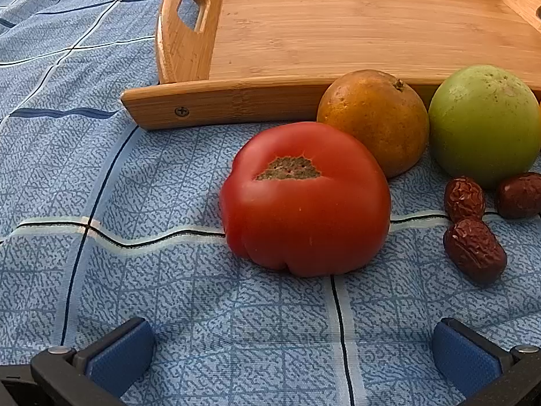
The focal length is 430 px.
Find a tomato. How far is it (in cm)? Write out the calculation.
Location: (306, 198)
Edges: (227, 177), (390, 222)
Span in the image = √((390 − 227)² + (222 − 177)²) = 169 px
Real span ≈ 6.3 cm
Distance = focal length × real span / span in the image = 430 × 6.3 / 169 = 16.0 cm
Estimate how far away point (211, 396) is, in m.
0.13
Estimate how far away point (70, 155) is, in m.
0.21
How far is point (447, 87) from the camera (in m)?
0.19
